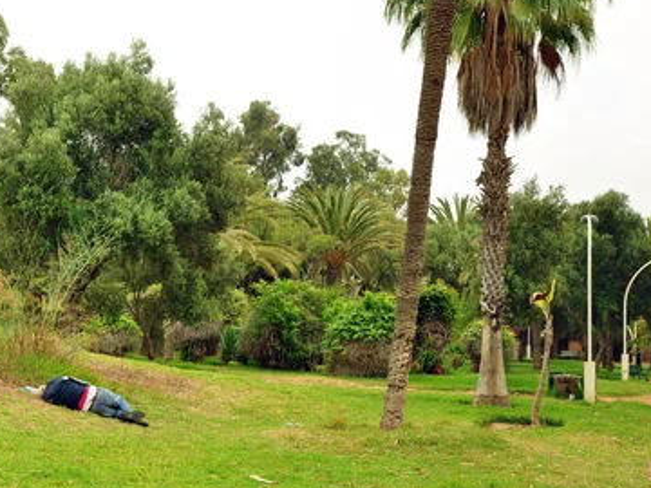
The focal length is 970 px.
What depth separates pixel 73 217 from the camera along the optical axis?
73.7ft

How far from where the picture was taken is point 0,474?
9591 millimetres

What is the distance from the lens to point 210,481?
10.2 meters

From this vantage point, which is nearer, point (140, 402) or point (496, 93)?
point (140, 402)

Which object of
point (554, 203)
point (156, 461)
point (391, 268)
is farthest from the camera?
point (391, 268)

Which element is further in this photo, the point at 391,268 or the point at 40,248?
the point at 391,268

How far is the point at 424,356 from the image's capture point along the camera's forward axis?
121ft

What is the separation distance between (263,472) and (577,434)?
9017mm

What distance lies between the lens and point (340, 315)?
120ft

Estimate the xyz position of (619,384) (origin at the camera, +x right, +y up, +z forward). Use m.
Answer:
(11.56, -5.51, 37.99)

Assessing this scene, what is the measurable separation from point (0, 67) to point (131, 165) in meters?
4.10

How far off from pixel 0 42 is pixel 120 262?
6.93 metres

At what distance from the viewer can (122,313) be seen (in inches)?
1485

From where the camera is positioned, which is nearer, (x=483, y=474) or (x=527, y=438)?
(x=483, y=474)

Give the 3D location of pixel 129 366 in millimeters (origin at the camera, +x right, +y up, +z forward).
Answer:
(-4773, -2973, 23736)

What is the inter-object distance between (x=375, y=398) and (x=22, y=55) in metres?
11.9

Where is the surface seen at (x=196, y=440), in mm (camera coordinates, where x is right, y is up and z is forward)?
(-1878, -2853, 14134)

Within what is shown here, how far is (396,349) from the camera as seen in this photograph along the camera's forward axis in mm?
15790

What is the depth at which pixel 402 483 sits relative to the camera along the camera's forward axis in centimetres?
1107

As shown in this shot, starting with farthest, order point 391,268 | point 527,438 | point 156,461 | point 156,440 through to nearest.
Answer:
point 391,268 → point 527,438 → point 156,440 → point 156,461

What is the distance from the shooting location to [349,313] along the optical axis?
3607 cm

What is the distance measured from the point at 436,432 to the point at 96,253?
887 centimetres

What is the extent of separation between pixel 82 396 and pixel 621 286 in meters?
37.6
